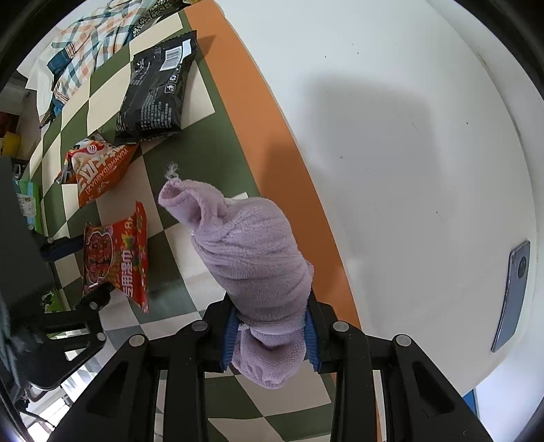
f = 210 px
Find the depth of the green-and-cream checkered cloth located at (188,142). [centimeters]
15.2 cm

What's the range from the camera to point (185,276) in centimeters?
15.6 cm

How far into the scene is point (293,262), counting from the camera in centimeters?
8.9 cm

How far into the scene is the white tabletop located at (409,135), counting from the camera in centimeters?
13.7 cm

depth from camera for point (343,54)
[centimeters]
13.8 cm

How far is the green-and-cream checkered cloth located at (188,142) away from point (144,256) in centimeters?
9.5 cm

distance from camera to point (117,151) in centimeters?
13.4 cm

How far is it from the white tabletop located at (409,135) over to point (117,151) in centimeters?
23.6 cm

